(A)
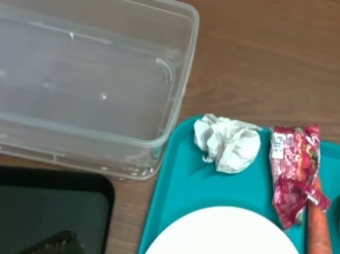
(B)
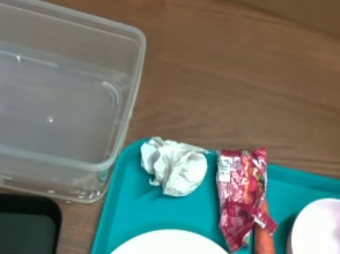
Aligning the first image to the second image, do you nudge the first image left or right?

left

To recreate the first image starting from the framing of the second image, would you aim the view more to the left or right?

left

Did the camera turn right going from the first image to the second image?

yes

